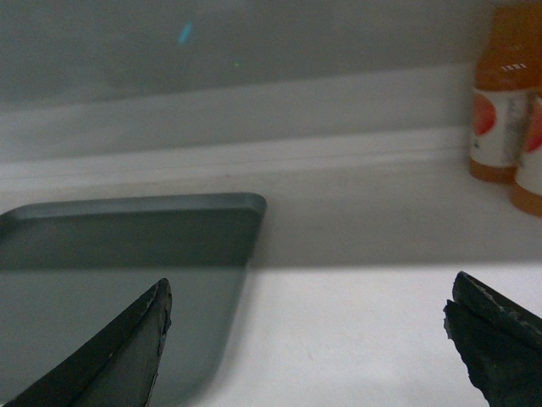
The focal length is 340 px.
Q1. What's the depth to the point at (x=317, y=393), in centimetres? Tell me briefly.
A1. Along the camera's viewing axis, the point at (x=317, y=393) is 20.1 cm out.

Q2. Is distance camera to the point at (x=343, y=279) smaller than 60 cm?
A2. Yes.

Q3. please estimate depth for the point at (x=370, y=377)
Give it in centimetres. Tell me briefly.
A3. Seen from the camera, the point at (x=370, y=377) lies at a depth of 20.5 cm.

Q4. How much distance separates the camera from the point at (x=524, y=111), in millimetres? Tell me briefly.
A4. From the viewpoint of this photo, the point at (x=524, y=111) is 329 mm away.

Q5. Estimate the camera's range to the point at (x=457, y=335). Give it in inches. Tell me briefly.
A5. In camera coordinates, the point at (x=457, y=335) has a depth of 3.6 in.

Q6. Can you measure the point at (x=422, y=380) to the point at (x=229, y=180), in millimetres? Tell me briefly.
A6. Between the point at (x=422, y=380) and the point at (x=229, y=180), the distance is 351 mm.

